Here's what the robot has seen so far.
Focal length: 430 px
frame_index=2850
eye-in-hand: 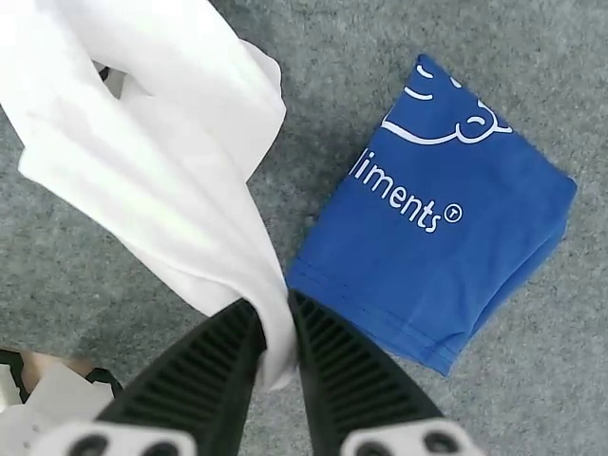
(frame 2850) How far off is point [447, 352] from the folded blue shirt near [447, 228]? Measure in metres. Best guess: 0.084 meters.
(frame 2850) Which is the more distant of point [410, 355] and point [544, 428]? The more distant is point [544, 428].
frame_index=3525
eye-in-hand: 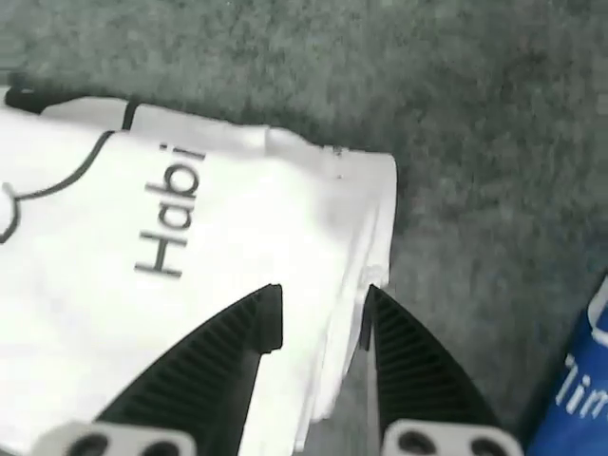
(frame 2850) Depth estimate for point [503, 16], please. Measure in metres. Close to 0.285 meters.
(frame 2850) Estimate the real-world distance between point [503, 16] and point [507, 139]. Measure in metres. Around 0.081 meters.
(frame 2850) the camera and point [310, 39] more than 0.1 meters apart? yes
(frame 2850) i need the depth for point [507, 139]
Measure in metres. I'd estimate 0.285 meters.
